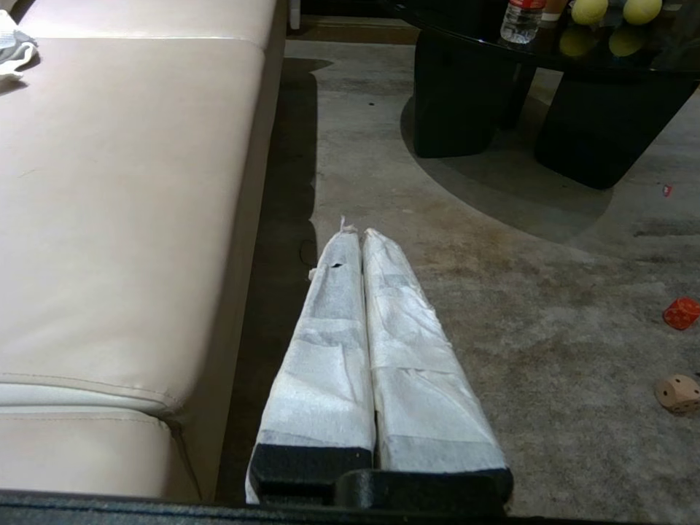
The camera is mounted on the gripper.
Work out how far pixel column 572, row 490 is from the camera's viewpoint.
Answer: The camera is 76.6 centimetres from pixel column 572, row 490.
Depth estimate for pixel column 562, row 105, please.
Answer: Somewhere near 133.1 centimetres.
Range to the tan die near column 679, row 394?
Answer: Estimated at 86.1 centimetres.
How far does the camera sit from the red die near column 682, row 313?
Answer: The red die near column 682, row 313 sits about 100.7 centimetres away.
Could you estimate how far pixel column 118, row 405 is from the camera?
Answer: 34.3 centimetres from the camera.
Need depth of pixel column 119, row 165 from the camera.
Answer: The depth is 54.1 centimetres.
